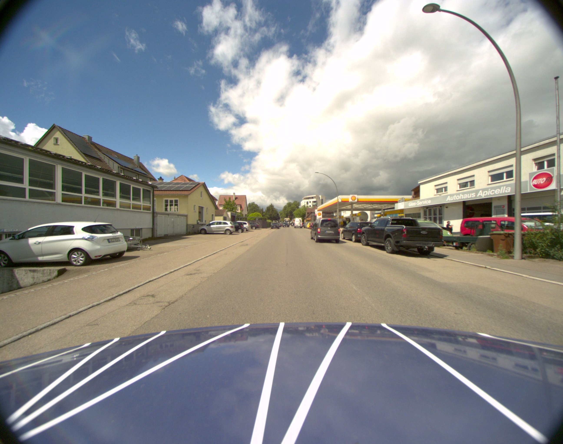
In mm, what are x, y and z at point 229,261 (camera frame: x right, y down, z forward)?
(-2251, 1611, 8429)

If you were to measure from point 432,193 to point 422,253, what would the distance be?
21.0 m

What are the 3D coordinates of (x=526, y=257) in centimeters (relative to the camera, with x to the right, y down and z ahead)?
(968, 132, 784)

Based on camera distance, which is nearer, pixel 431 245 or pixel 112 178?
pixel 431 245

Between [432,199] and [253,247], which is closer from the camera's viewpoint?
[253,247]

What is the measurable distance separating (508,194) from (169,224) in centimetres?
2905

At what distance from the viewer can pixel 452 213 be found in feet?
73.6

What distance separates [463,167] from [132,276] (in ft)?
95.4

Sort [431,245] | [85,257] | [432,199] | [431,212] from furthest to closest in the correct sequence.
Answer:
[431,212], [432,199], [431,245], [85,257]

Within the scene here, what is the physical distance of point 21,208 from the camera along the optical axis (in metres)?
8.20

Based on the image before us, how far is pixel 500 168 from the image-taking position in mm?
17377

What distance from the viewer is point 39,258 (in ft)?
22.0

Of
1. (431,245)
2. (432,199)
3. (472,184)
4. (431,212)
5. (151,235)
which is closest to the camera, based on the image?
(431,245)

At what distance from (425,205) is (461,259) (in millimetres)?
19961

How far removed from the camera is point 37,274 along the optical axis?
611 cm

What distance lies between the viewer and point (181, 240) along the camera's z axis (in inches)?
657

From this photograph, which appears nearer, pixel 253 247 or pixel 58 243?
pixel 58 243

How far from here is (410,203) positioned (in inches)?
1115

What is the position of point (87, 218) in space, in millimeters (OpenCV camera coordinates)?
(-10847, -315, 10972)

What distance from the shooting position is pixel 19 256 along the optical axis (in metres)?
6.68

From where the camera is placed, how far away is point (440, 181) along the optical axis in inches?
956

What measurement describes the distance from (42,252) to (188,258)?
4.52 metres

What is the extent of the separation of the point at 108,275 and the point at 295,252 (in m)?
7.80
